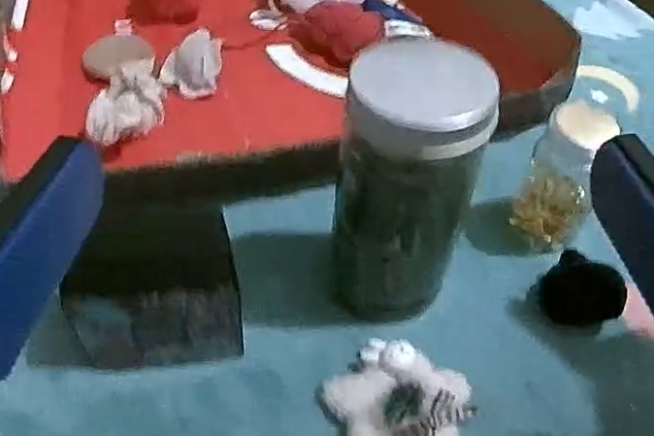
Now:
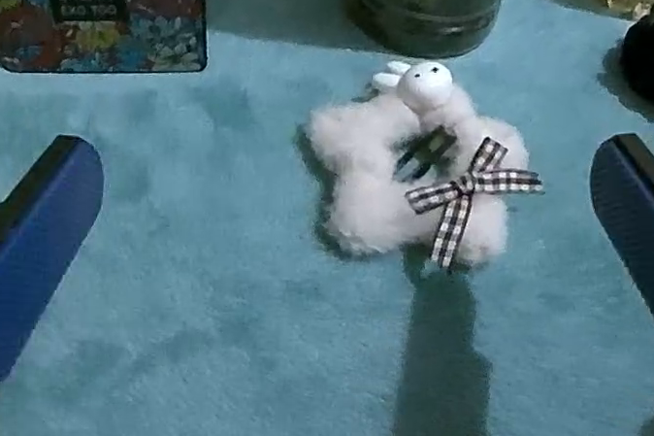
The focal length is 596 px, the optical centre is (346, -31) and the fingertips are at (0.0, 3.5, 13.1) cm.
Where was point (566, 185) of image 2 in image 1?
[498, 408]
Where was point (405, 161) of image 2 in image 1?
[390, 410]
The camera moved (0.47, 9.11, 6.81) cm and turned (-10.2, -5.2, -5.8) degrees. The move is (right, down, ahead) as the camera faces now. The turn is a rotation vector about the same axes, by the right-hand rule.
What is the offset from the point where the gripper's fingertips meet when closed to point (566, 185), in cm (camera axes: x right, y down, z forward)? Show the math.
Same point in image 1: (498, 408)
Lens distortion: too large to triangulate
Estimated depth ≈ 15.4 cm
Right of the camera ≈ 6.3 cm
Down from the camera ≈ 6.2 cm
Offset = (right, down, depth) - fingertips = (6.3, 6.2, 15.4) - (0.0, 3.5, 13.1) = (6.3, 2.7, 2.3) cm
If I closed now, would that point be between the fingertips? no
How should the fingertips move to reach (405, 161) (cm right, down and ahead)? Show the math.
Same point in image 1: (390, 410)
Lens distortion: too large to triangulate
Estimated depth ≈ 14.5 cm
Right of the camera ≈ 1.5 cm
Down from the camera ≈ 4.9 cm
Offset = (right, down, depth) - fingertips = (1.5, 4.9, 14.5) - (0.0, 3.5, 13.1) = (1.5, 1.4, 1.4) cm
If I closed now, would that point be between the fingertips? maybe
